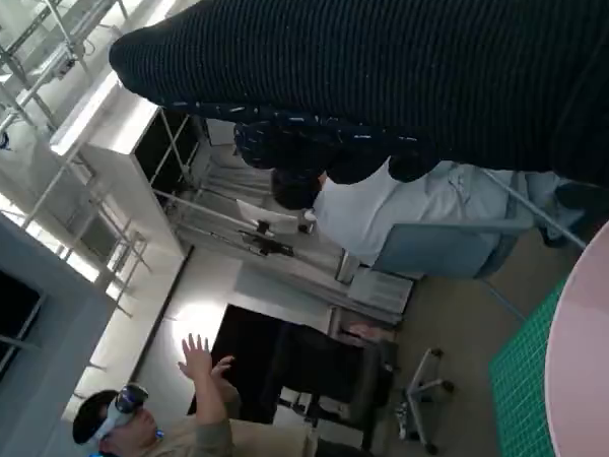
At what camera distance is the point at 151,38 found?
0.09m

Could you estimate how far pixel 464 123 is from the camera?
0.07 metres

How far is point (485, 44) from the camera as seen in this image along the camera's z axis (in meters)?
0.07

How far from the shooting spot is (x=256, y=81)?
0.08 metres

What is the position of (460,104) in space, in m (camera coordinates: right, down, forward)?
(0.027, -0.022, 0.071)

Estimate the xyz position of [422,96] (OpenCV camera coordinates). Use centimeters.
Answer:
(2.1, -2.3, 7.2)

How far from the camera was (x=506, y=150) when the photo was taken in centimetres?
7.4

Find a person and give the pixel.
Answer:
[154,431]

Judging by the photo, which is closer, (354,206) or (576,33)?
(576,33)

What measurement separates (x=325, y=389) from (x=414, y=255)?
5.166 feet

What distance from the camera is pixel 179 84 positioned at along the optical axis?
84mm

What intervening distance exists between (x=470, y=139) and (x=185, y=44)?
59 mm

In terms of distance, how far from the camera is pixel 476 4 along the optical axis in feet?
0.22

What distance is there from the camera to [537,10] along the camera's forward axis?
0.06 meters

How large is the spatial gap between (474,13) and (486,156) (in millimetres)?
25

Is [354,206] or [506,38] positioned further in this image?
[354,206]

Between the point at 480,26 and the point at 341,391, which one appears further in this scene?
the point at 341,391
